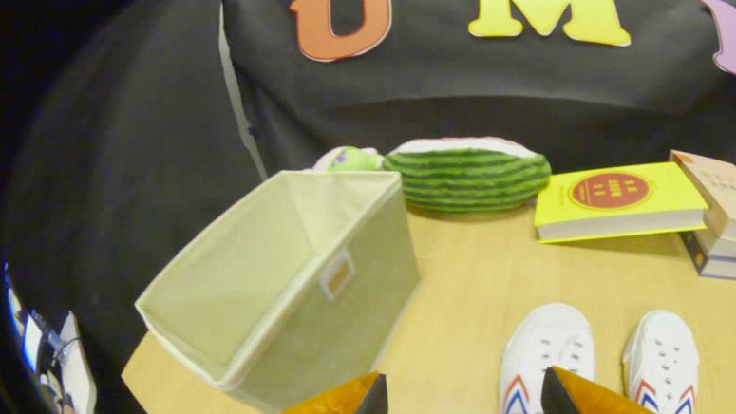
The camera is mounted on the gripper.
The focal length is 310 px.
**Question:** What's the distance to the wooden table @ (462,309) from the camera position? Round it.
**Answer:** 13 in.

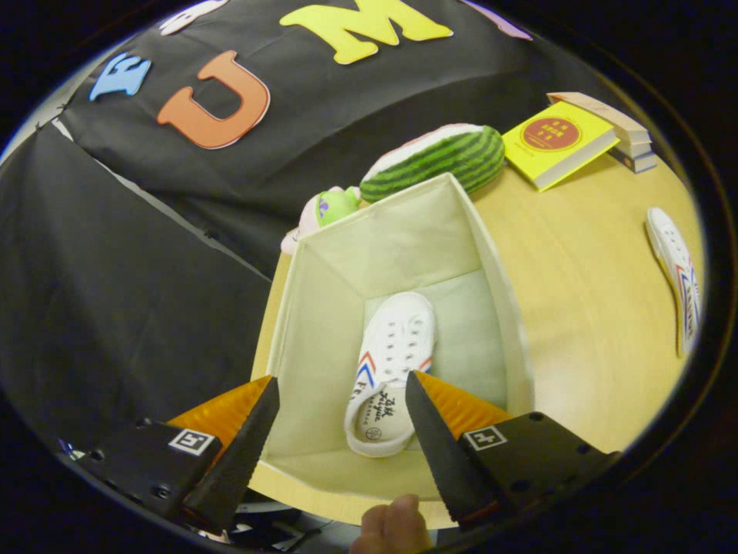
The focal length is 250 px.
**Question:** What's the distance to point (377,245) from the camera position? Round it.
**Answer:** 11 in.

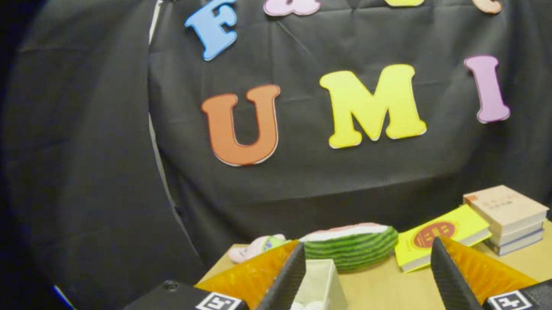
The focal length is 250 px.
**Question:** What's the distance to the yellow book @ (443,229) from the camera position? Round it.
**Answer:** 22 in.

